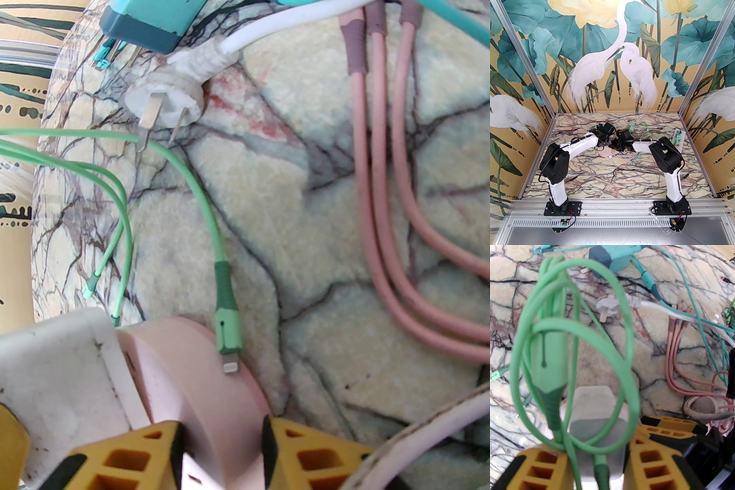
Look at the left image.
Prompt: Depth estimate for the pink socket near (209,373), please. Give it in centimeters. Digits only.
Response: 10

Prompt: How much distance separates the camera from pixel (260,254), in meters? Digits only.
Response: 0.11

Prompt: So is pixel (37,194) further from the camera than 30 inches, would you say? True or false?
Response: False.

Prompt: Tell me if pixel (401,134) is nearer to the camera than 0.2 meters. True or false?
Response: True.

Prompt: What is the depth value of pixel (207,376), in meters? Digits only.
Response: 0.09

